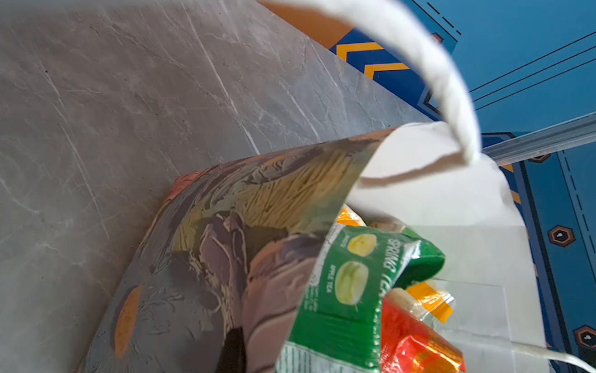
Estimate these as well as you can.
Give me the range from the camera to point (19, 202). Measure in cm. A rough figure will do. 24
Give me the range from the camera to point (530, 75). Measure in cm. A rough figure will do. 72
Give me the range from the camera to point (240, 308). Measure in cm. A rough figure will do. 9
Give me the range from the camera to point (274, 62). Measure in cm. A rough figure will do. 49
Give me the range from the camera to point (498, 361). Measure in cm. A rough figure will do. 21
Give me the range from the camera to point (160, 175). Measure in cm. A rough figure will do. 33
